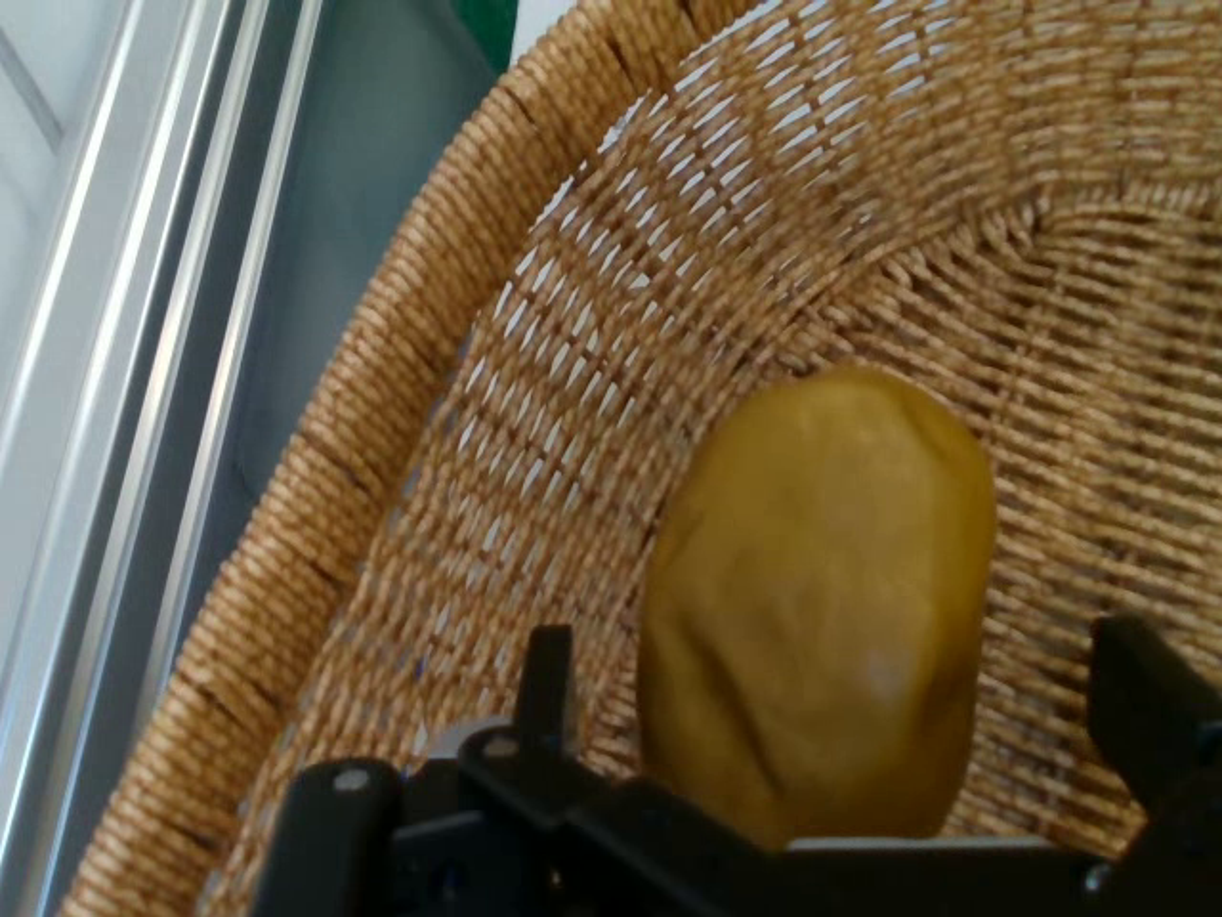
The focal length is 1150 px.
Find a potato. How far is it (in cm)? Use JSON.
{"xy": [820, 600], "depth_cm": 16.9}
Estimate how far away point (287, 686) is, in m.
0.20
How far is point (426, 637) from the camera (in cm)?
22.0
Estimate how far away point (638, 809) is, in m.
0.11
